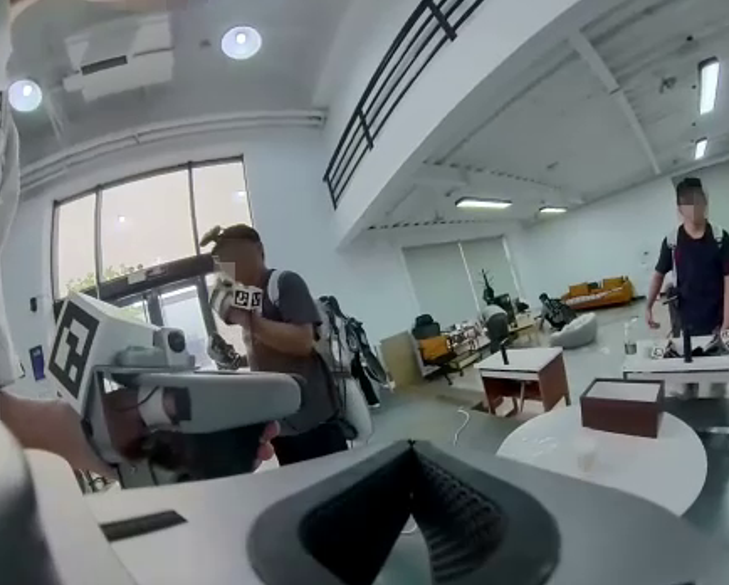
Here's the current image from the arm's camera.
**Question:** Does the brown box located at <622, 407> lie farther from the camera than the spot at <477, 184>?
**Answer:** no

**Question:** Say the depth of the spot at <368, 200>.
**Answer:** 2.91 m

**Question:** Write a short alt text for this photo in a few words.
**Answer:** Gripper-camera view of people in a spacious white room

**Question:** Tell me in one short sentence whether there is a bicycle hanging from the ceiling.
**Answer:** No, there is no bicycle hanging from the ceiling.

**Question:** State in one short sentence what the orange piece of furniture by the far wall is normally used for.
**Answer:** It is a sofa, normally used for sitting on.

